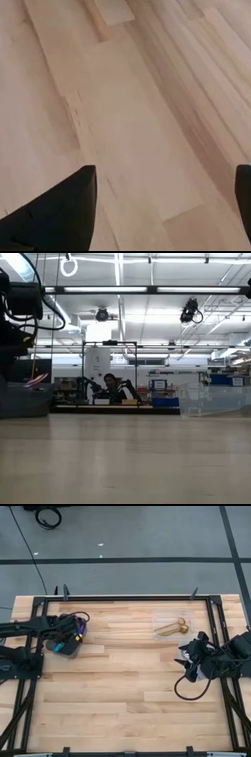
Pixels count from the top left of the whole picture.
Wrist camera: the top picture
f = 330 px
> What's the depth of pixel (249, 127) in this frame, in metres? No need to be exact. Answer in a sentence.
In camera coordinates, pixel (249, 127) has a depth of 0.37m.
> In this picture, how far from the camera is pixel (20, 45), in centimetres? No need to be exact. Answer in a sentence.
The depth of pixel (20, 45) is 43cm.
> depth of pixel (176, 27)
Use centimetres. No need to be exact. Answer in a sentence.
The z-distance from the camera to pixel (176, 27) is 45cm.
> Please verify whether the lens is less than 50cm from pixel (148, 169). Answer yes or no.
Yes.
